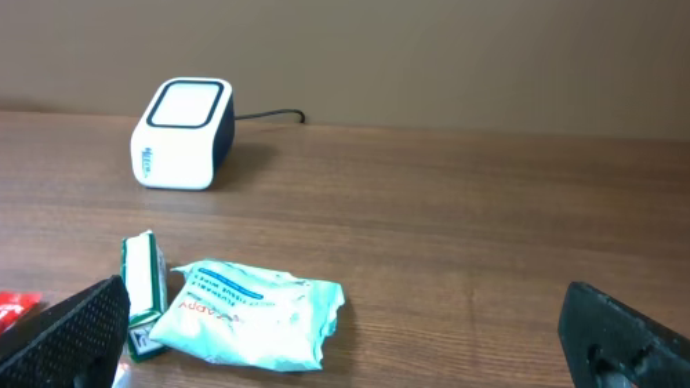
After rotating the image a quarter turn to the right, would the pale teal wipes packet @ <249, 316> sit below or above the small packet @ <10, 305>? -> below
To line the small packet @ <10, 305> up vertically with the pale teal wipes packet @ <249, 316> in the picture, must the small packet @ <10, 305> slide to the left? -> no
